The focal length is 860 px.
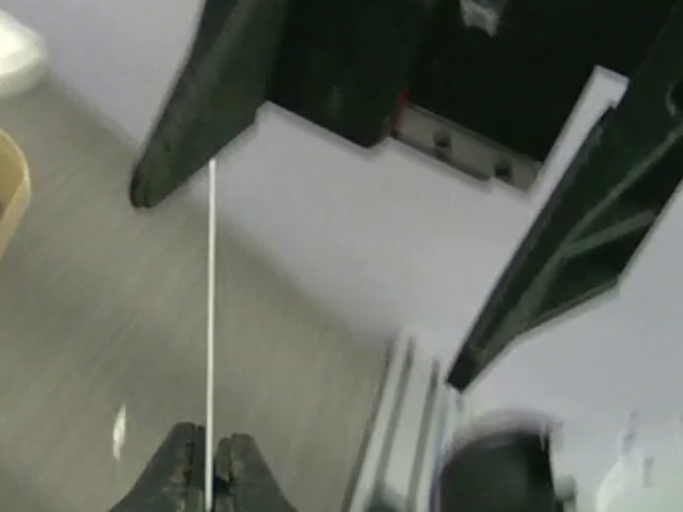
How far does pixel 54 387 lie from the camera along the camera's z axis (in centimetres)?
46.6

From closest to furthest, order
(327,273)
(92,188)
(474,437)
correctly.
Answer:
(474,437) < (92,188) < (327,273)

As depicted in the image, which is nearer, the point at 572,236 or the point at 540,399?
the point at 572,236

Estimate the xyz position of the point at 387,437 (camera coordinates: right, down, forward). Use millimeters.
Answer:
(34, 141, 669)

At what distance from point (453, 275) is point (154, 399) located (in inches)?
12.72

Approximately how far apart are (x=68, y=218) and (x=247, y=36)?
0.39m

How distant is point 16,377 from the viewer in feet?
1.48

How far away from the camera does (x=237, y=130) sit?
24.8 centimetres

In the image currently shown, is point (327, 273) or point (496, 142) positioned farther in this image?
point (327, 273)

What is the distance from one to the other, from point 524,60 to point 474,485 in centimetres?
27.5

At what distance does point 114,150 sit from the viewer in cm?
68.9

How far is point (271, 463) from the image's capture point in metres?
0.55

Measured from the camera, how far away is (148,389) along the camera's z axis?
0.52 meters

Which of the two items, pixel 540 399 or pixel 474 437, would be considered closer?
pixel 474 437

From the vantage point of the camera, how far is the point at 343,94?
26.5 centimetres

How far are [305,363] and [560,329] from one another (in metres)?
0.23

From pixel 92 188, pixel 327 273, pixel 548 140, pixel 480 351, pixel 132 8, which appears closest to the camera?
pixel 480 351

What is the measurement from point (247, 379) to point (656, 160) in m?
0.43

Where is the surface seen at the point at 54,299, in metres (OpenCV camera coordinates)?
(-0.178, 0.026, 0.515)

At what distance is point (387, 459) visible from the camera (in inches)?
25.52

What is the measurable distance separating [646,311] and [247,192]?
34.1 cm

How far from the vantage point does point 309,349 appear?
68.5 cm

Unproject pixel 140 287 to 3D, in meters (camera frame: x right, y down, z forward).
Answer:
(-0.140, 0.022, 0.585)
